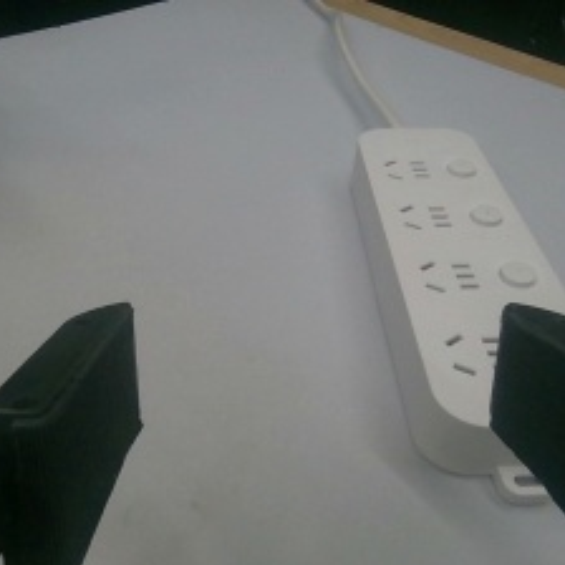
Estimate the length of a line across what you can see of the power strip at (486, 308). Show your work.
Real size ~ 7.2 cm
Edge pixels: (388, 332), (564, 290)
Size in pixels = sqrt((564 - 388)**2 + (332 - 290)**2) = 181 px
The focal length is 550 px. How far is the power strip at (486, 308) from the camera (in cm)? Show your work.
Depth = focal length * real size / size in pixels = 550 * 7.2 / 181 = 21.9 cm
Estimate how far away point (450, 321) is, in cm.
20.6
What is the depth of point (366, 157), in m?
0.293
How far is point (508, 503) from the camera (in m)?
0.188
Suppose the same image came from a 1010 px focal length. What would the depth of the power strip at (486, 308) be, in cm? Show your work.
Depth = focal length * real size / size in pixels = 1010 * 7.2 / 181 = 40.2 cm
